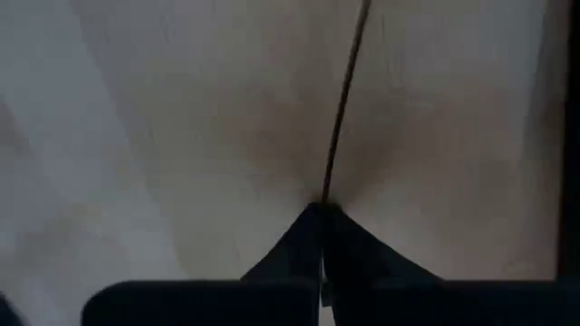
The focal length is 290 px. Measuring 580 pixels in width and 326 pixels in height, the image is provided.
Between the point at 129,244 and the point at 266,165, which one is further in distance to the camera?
the point at 129,244

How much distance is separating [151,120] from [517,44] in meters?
0.106

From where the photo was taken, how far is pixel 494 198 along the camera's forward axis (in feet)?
0.299

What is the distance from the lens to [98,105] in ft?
0.324

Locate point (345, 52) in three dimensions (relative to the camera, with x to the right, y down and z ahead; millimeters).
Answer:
(14, -30, 78)

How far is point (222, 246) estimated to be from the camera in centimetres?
12.3

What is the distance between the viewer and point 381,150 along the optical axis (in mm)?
90

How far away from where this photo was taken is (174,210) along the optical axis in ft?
0.385

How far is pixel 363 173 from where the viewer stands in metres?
0.094

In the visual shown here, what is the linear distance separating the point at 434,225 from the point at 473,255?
0.77 inches

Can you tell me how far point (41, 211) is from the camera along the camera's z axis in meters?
0.133

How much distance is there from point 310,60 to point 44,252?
0.541 ft

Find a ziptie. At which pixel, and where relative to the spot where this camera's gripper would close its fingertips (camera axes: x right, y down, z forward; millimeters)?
[345,91], offset (4, -39, -27)

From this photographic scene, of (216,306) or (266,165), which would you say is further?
(266,165)

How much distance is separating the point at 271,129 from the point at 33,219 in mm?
128

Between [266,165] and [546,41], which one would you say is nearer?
[546,41]

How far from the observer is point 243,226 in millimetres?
115

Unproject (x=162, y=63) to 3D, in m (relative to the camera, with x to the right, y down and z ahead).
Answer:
(-0.039, -0.030, 0.088)
